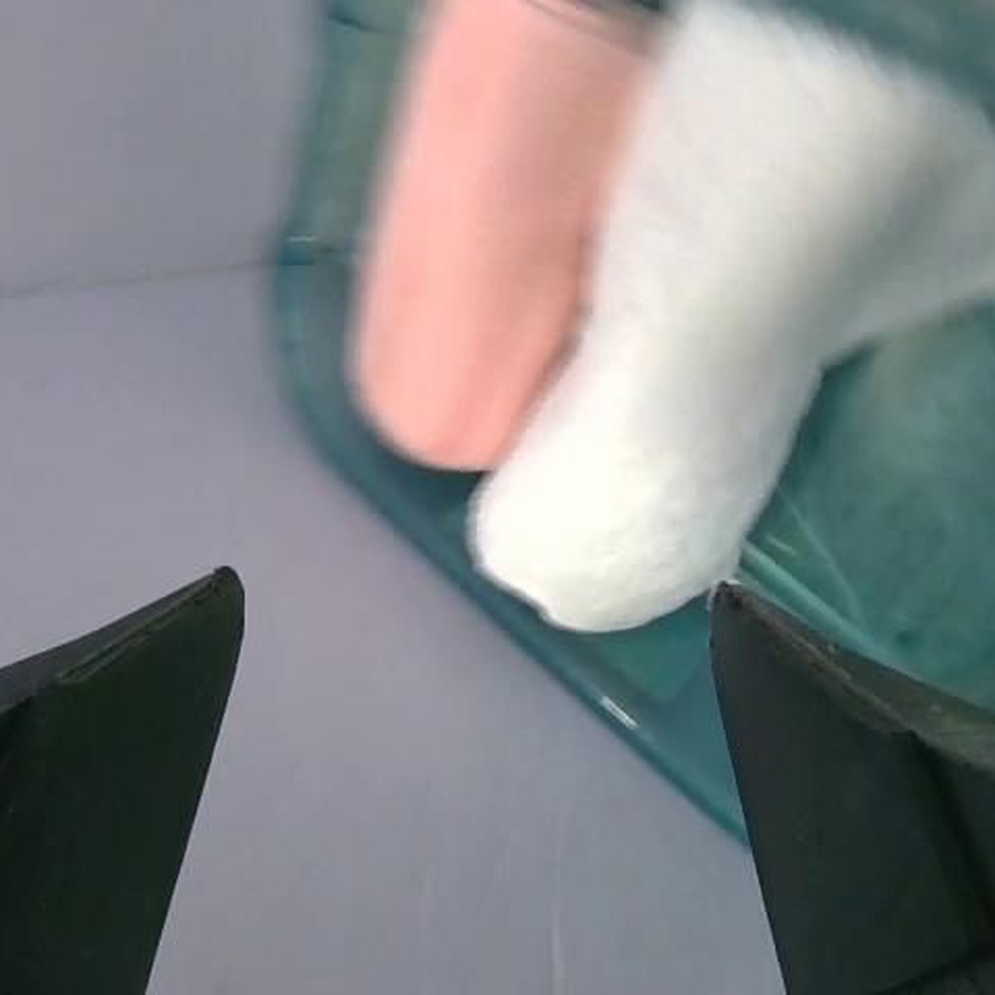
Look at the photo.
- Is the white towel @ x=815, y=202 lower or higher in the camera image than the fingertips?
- The white towel @ x=815, y=202 is higher in the camera image.
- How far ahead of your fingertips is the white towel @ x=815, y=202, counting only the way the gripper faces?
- Roughly 5.3 in ahead of the tips.
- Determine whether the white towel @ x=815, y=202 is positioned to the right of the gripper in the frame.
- Yes
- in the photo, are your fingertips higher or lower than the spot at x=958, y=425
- In the photo, the fingertips appear lower than the spot at x=958, y=425.
